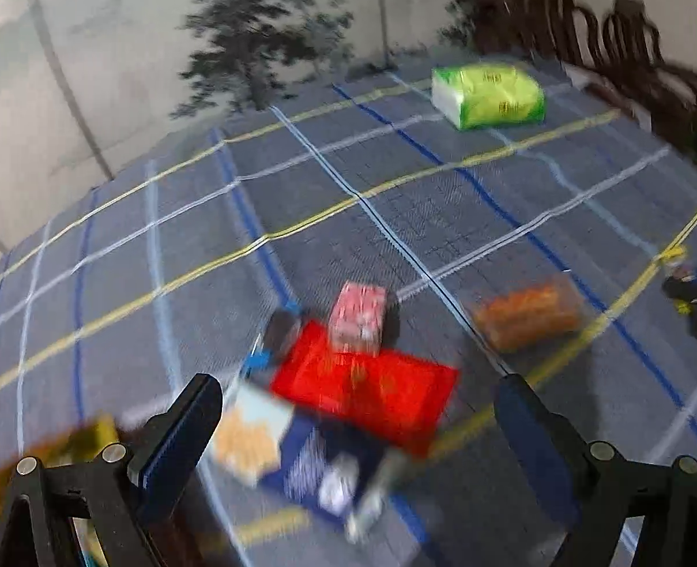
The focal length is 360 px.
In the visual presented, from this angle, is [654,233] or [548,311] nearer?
[548,311]

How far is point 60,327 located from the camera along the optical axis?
0.282 meters

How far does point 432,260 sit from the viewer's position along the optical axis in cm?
27.8

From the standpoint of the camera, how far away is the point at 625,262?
0.251 meters

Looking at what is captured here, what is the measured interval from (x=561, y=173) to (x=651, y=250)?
13.4 centimetres

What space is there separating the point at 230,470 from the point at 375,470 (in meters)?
0.094

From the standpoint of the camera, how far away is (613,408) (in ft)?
0.601

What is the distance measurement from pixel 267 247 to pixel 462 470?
0.236 metres

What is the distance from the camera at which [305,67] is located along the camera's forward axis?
929 mm

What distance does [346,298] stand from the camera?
229 mm

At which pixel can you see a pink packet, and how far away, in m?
(359, 318), 0.216 m

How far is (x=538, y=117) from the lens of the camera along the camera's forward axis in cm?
39.0

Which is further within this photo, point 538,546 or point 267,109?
point 267,109

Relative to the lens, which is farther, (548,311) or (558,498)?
(548,311)

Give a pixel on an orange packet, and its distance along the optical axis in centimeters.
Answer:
(528, 313), 22.0 centimeters

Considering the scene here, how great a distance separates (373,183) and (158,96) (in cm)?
80.9

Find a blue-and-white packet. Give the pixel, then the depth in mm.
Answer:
[302,458], 183 mm

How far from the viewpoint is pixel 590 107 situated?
1.431 feet

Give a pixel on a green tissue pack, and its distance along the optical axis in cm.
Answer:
[488,96], 36.6 cm

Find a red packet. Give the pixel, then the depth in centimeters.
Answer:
[367, 389], 20.9 centimeters

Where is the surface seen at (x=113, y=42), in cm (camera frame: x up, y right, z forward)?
(60.9, -60.7, 60.0)

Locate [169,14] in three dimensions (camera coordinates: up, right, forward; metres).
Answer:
(0.680, -0.462, 0.622)
